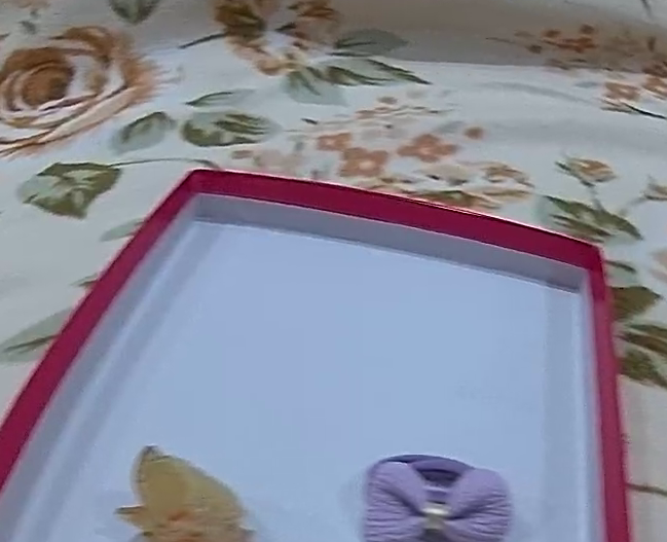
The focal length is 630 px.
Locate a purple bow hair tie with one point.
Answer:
(436, 506)

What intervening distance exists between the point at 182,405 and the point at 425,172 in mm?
222

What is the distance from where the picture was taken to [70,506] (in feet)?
0.666

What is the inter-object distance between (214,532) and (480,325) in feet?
0.502

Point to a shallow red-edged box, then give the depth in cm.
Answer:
[609,455], 20.0 cm

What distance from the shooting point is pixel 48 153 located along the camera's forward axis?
43.4 cm

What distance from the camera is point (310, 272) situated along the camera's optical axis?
0.995 feet

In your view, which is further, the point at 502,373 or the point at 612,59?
the point at 612,59

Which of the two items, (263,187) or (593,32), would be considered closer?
(263,187)

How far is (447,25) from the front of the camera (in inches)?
19.42

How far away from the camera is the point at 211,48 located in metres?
0.486

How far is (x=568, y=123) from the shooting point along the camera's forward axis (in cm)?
44.0

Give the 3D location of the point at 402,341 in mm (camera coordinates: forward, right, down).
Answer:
(269, 29, 30)

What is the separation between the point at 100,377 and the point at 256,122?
251mm

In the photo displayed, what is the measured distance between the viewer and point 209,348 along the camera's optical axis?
26.3cm

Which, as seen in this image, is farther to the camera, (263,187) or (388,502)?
(263,187)

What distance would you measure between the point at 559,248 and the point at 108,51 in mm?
387

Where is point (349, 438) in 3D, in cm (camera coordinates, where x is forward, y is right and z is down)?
(22.8, 0.5, 6.1)

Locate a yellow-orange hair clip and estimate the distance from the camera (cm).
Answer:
(182, 527), 17.4 cm

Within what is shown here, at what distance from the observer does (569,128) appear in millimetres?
436
